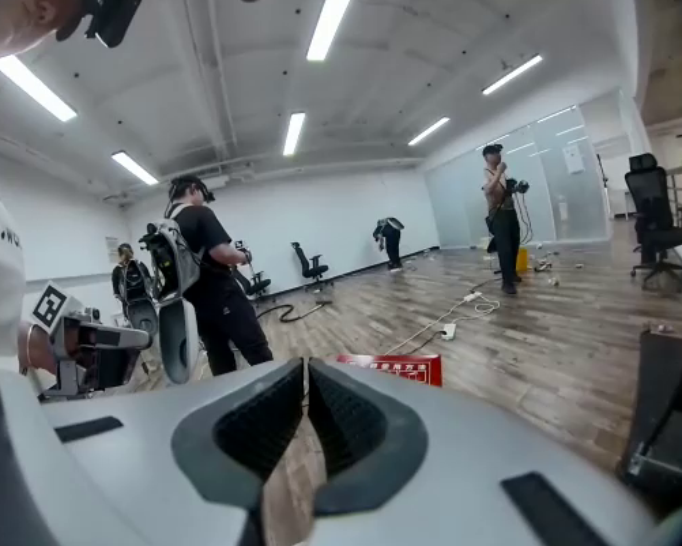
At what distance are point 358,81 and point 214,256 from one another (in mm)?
4127

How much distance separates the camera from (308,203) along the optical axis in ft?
15.872

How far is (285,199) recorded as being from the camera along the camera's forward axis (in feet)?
15.175

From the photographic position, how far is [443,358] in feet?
4.652

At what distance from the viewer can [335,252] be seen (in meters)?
5.159

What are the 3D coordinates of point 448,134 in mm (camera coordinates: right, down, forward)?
(2992, -3594, 4628)

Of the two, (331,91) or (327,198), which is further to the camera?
(327,198)

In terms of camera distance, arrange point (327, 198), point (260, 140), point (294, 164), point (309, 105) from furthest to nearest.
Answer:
point (327, 198) > point (294, 164) > point (260, 140) > point (309, 105)

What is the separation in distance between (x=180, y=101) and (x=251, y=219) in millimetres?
2834

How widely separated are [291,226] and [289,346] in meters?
3.272

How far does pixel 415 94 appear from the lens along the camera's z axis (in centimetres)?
373.2

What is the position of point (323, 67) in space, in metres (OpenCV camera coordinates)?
(-0.149, -3.278, 2.413)

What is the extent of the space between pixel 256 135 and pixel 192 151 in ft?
4.570

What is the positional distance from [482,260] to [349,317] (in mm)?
2919

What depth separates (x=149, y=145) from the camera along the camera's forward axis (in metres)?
2.238

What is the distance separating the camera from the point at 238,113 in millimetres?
2759

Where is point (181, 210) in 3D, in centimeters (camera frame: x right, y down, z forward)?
(-89.3, -35.1, 92.1)

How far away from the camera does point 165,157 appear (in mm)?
2764

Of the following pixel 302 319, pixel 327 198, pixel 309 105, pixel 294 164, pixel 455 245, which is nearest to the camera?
pixel 302 319

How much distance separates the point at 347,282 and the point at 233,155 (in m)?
3.849

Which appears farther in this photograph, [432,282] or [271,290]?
[271,290]

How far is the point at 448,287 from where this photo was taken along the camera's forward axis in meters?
2.812
